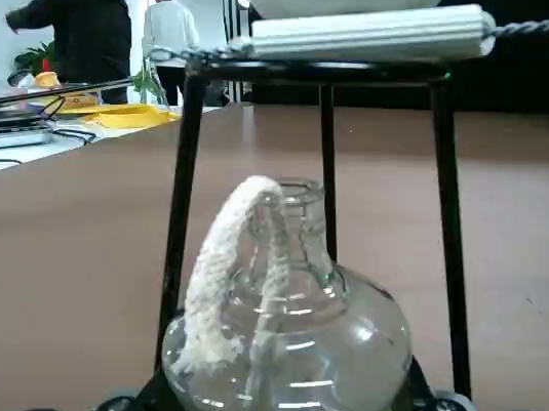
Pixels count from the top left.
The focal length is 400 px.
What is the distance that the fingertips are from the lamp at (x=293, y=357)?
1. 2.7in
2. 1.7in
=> 2
